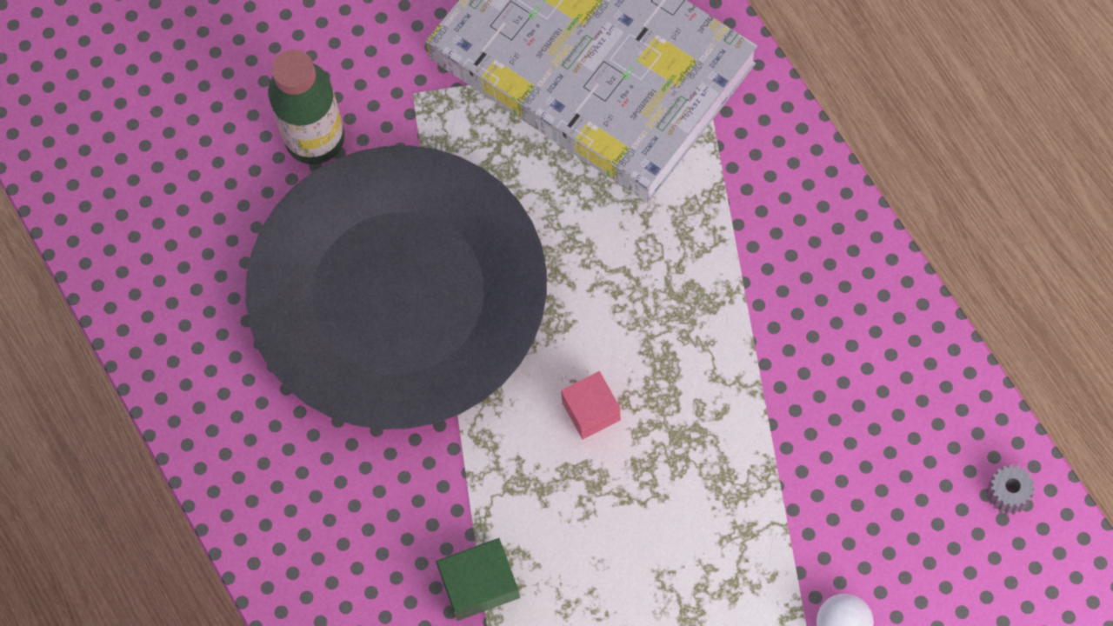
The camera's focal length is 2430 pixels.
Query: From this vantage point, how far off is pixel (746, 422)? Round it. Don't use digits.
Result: one hundred seventy-nine centimetres
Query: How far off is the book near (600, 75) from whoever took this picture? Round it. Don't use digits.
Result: one hundred eighty-five centimetres
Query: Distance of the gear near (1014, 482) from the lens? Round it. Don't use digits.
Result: one hundred seventy-five centimetres
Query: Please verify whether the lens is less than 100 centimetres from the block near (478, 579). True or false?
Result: false
